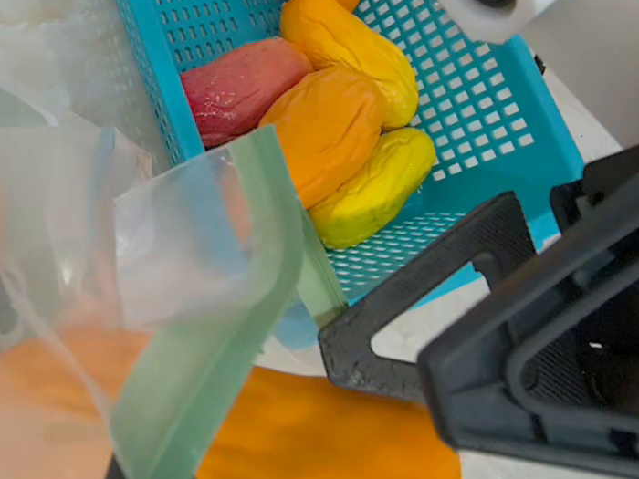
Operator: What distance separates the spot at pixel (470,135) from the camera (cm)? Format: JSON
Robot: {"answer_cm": 46.1}
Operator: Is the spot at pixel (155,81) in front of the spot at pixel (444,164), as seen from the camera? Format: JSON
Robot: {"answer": true}
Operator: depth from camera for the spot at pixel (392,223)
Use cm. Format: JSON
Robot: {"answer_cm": 46.8}
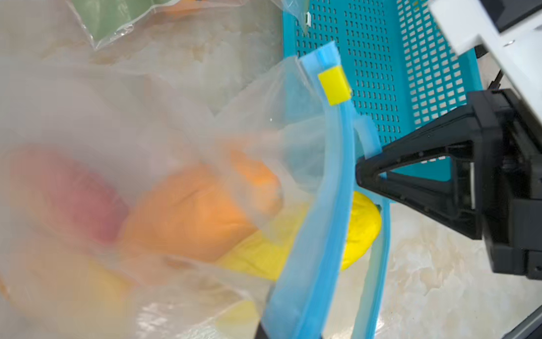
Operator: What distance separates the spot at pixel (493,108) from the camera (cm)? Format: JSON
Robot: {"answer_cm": 18.9}
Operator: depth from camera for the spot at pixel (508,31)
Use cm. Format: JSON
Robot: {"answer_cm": 14.0}
